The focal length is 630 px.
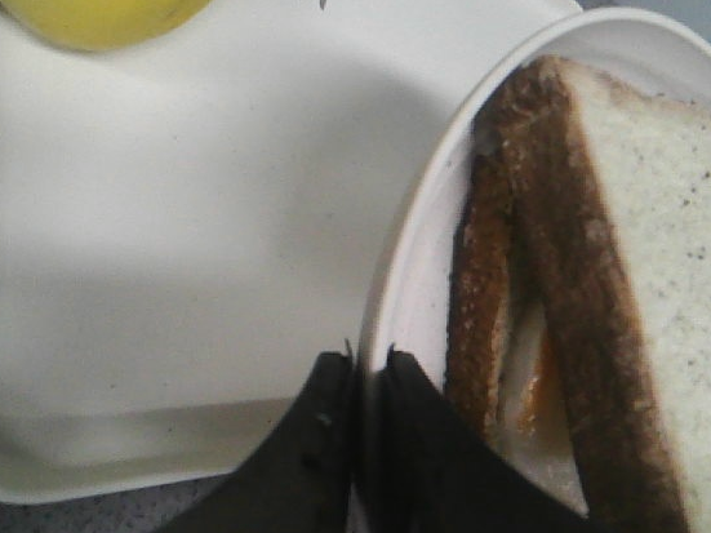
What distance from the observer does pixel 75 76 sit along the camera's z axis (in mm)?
193

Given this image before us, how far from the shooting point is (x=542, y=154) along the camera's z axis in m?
0.140

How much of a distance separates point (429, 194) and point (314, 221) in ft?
0.432

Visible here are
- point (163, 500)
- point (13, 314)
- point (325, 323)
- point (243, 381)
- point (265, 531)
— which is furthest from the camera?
point (325, 323)

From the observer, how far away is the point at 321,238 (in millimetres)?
250

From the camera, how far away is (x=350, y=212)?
0.859ft

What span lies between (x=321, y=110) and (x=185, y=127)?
0.065 meters

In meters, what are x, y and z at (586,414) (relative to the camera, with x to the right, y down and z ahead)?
(0.048, 0.031, 0.133)

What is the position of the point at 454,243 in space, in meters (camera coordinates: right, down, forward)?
(0.024, -0.006, 0.153)

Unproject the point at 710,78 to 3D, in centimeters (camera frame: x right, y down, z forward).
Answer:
(10.3, -5.5, 18.3)

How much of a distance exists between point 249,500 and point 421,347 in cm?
7.8

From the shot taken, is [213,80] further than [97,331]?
Yes

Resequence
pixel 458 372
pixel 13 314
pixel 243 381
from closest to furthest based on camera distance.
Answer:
pixel 458 372
pixel 13 314
pixel 243 381

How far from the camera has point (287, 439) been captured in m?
0.088

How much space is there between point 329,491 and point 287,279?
0.531ft

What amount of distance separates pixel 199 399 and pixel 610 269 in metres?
0.133

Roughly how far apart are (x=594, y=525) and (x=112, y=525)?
15.5 cm

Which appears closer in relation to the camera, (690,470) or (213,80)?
(690,470)

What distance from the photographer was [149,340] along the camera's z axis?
0.196 metres

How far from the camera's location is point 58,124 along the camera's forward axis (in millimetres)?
188

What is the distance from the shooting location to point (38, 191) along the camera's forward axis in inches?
7.13

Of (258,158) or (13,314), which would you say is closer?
(13,314)

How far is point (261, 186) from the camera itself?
0.767 ft
